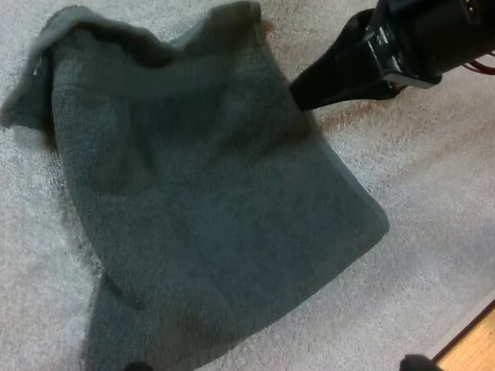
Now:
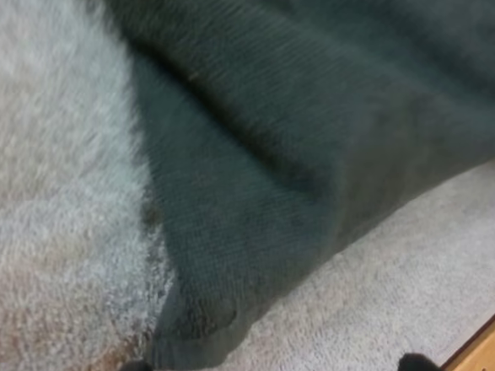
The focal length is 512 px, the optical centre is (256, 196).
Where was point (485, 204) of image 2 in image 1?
[394, 288]
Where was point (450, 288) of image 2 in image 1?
[373, 352]
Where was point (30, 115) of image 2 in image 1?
[74, 267]
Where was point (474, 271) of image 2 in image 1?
[392, 339]
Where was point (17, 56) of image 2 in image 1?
[66, 236]
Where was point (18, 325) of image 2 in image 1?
out of view
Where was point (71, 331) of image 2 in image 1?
out of view
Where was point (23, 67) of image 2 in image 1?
[69, 242]
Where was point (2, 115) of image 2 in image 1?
[59, 270]
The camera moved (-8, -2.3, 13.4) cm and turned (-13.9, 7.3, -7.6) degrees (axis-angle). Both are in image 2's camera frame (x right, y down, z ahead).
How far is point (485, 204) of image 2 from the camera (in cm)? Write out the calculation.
Same point in image 1: (394, 288)
Lens distortion: small
With the camera's turn undone = (394, 288) rotated by (13.9, -7.3, 7.6) degrees = (320, 175)
Parallax in x = 320 - 485 = -165 px
Pixels from centre = 320 - 256 = 64 px
Depth = (focal length * move right - pixels from centre * move ahead) / parallax = (512 * (-8) - 64 * 13.4) / (-165) = (-4096 - 857.6) / (-165) = -4953.6 / (-165) = 30.0 cm
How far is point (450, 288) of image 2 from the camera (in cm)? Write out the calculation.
Same point in image 1: (373, 352)
Lens distortion: small
With the camera's turn undone = (373, 352) rotated by (13.9, -7.3, 7.6) degrees = (290, 231)
Parallax in x = 290 - 450 = -160 px
Pixels from centre = 290 - 256 = 34 px
Depth = (focal length * move right - pixels from centre * move ahead) / parallax = (512 * (-8) - 34 * 13.4) / (-160) = (-4096 - 455.6) / (-160) = -4551.6 / (-160) = 28.4 cm
